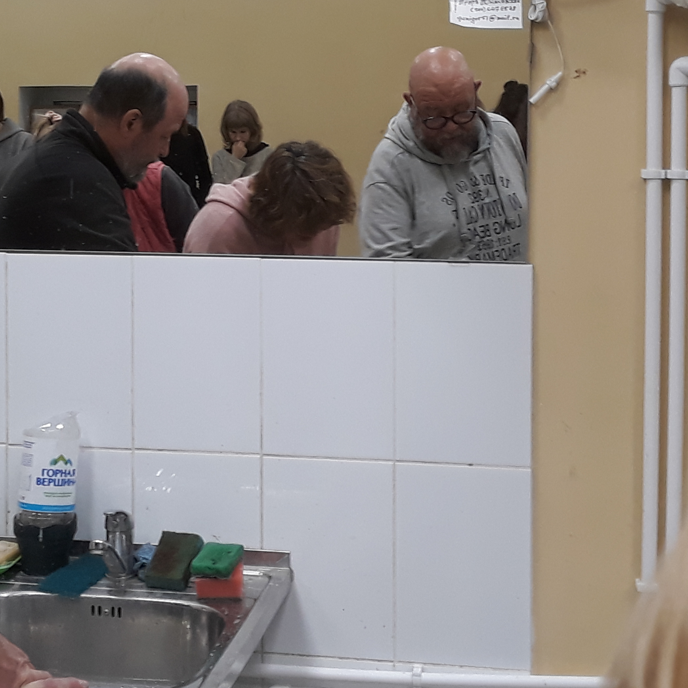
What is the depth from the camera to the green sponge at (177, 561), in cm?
155.7
